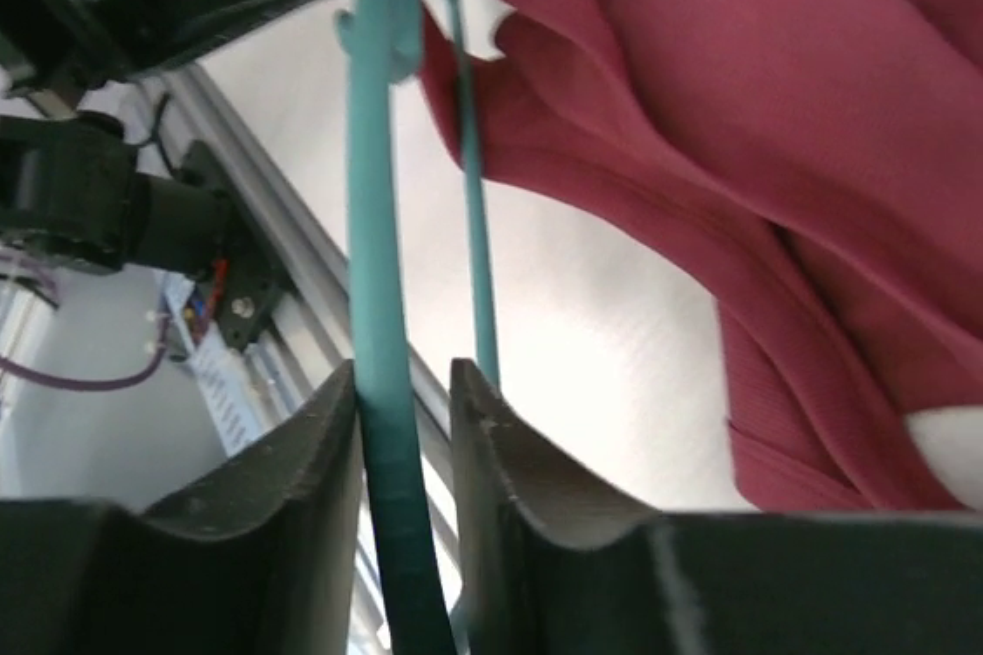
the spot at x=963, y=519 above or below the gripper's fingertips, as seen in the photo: Below.
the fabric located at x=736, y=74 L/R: Right.
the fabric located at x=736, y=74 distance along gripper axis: 10.7 centimetres.
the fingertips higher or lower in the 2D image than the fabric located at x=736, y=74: Lower.
